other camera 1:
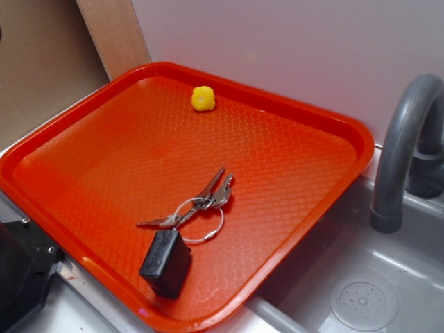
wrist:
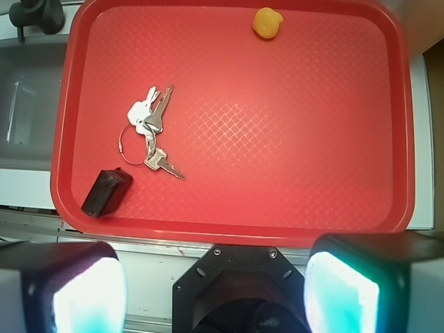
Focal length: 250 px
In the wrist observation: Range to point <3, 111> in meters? 0.307
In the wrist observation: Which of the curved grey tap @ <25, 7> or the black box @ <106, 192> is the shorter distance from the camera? black box
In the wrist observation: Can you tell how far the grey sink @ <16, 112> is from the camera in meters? 0.307
